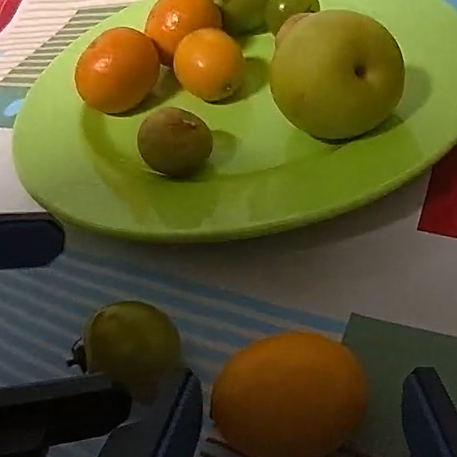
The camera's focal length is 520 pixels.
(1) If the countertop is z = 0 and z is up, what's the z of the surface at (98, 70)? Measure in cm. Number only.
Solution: 3.0
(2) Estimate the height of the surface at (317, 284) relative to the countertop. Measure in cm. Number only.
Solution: 0.0
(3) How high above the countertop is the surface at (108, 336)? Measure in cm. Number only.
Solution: 2.2
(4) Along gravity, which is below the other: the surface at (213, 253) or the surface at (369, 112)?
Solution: surface at (213, 253)
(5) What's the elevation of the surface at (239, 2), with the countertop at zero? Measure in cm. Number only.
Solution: 2.7
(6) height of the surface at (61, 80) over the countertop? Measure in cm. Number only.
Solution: 1.6
